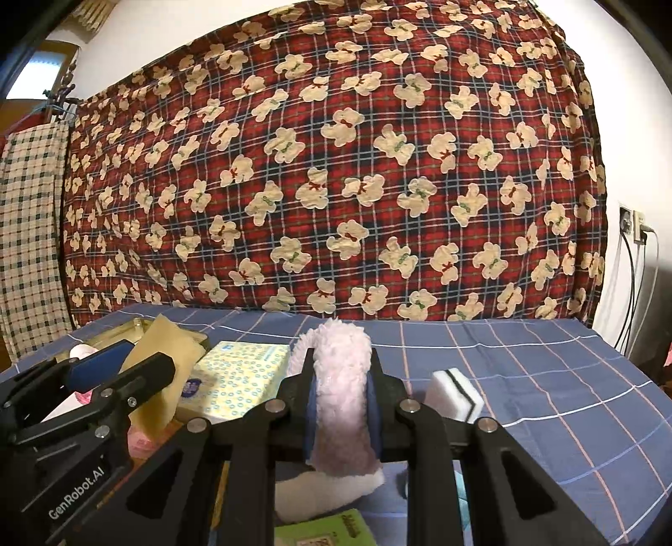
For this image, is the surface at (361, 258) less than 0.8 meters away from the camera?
Yes
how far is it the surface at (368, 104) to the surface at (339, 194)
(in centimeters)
~18.0 centimeters
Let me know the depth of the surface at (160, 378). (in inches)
4.2 inches, roughly.
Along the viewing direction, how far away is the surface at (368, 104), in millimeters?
Roughly 369 millimeters from the viewpoint.
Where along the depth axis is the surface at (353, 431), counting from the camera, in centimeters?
8.8 centimeters from the camera.
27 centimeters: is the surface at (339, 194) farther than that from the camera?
Yes
